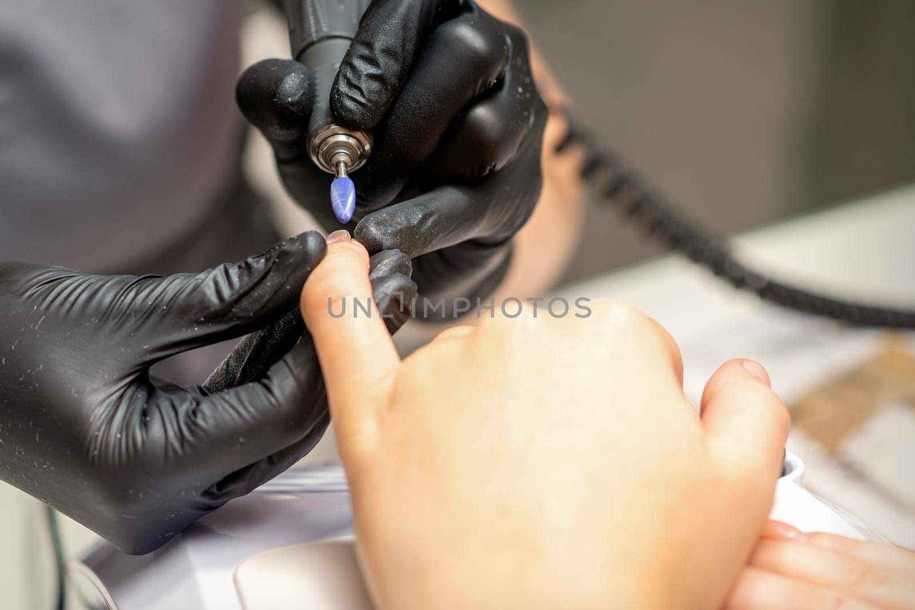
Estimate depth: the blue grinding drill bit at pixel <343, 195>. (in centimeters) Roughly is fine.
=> about 25 cm
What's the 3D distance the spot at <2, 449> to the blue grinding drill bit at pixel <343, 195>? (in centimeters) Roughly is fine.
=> about 11 cm
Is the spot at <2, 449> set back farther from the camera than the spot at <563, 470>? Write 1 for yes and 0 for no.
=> 1
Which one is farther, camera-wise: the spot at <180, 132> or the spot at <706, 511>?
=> the spot at <180, 132>
